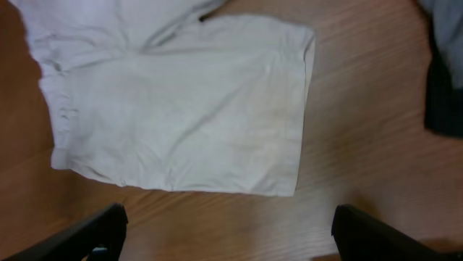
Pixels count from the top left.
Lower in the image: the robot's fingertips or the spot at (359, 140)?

the robot's fingertips

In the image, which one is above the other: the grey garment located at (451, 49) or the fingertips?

the grey garment located at (451, 49)

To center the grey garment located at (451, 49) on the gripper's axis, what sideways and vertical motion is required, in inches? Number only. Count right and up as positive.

[10.3, 1.7]

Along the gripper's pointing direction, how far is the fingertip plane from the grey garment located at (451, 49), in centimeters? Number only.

22.1

